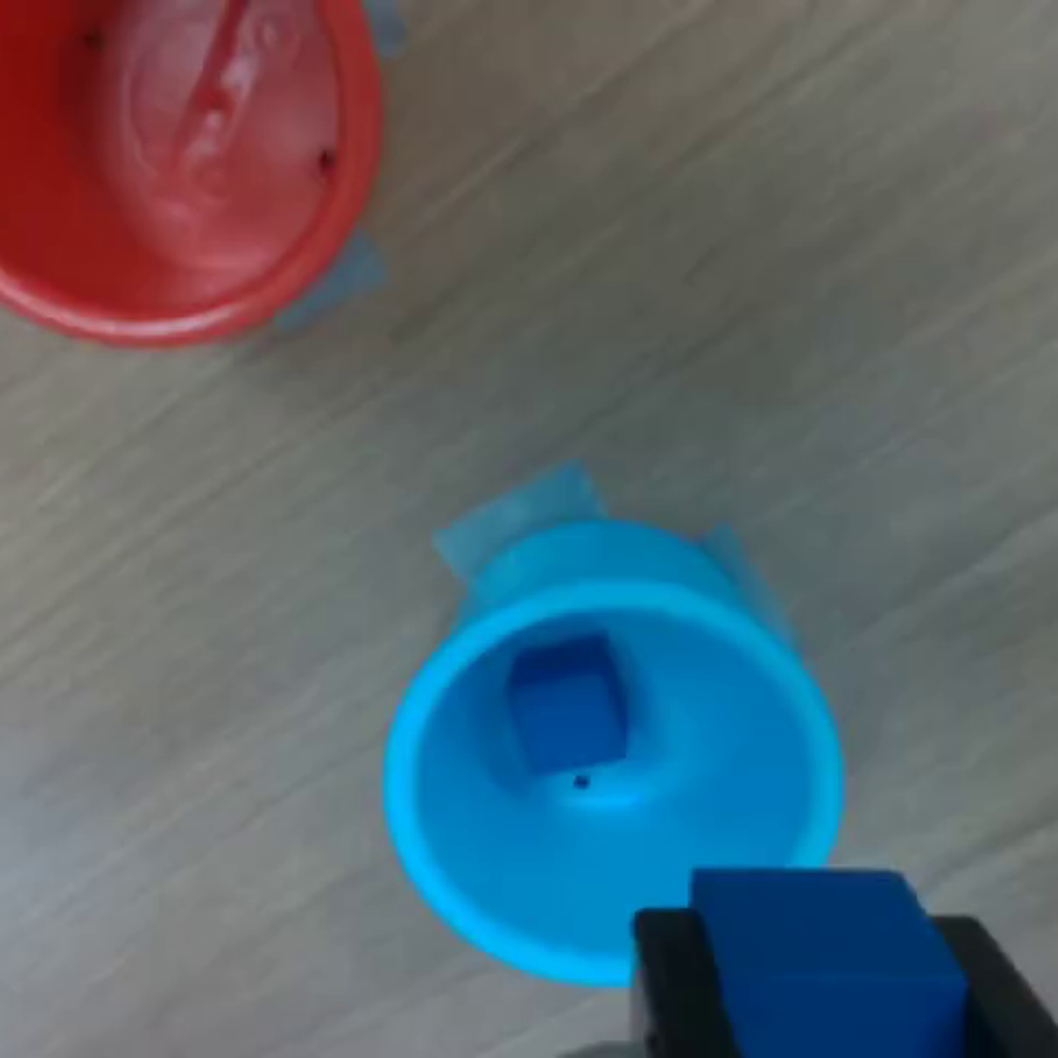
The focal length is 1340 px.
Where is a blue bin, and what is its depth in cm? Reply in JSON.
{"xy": [541, 858], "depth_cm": 34.1}
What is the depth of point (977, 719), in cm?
36.7
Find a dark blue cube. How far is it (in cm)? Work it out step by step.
Position in the image: (834, 964)
Endpoints: (717, 964), (955, 964)
Apparent span = 955 - 717 = 238 px
Actual span ≈ 2.5 cm
Depth = focal length · actual span / apparent span = 1340 · 2.5 / 238 = 14.1 cm
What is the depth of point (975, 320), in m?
0.34
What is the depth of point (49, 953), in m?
0.40
